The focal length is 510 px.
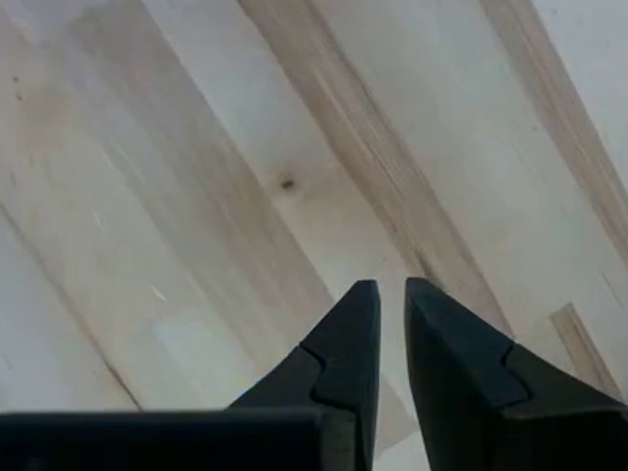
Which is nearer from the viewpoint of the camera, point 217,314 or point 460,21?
point 460,21

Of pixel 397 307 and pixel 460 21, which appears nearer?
pixel 460 21

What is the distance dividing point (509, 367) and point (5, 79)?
208 millimetres

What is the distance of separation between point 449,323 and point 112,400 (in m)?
0.18

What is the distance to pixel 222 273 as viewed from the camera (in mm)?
214

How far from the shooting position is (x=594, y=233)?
21.4 centimetres

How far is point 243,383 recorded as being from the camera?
223 mm

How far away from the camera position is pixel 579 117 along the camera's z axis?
0.671 feet

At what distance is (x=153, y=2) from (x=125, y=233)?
89 mm

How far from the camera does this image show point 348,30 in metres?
0.20

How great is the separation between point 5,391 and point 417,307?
0.20 meters

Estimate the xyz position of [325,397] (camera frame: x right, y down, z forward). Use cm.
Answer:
(0.1, 1.9, 6.1)

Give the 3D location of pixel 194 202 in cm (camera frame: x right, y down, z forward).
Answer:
(-4.7, -1.3, 20.8)

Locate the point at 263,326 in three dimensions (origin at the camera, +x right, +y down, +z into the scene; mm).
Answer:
(-21, 38, 218)

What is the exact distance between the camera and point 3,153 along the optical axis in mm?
203

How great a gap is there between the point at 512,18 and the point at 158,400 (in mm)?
215

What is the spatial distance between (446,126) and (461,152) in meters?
0.01

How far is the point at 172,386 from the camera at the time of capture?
22.2 centimetres

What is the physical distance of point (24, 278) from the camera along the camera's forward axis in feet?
0.70

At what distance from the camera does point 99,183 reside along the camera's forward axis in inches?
8.12
